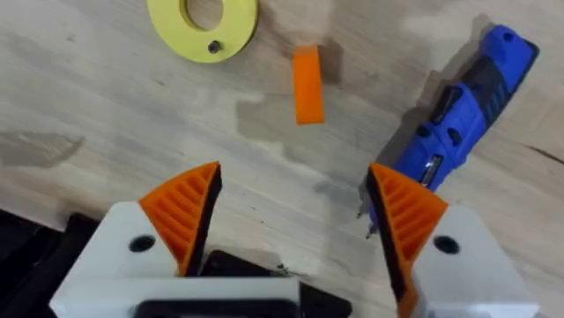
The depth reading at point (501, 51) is 25 cm.
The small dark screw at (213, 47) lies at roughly 27 cm from the camera.
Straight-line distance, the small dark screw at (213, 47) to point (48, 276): 29 cm.
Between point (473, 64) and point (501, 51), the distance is 2 cm.
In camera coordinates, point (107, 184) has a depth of 37 cm.
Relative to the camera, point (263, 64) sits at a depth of 30 cm.
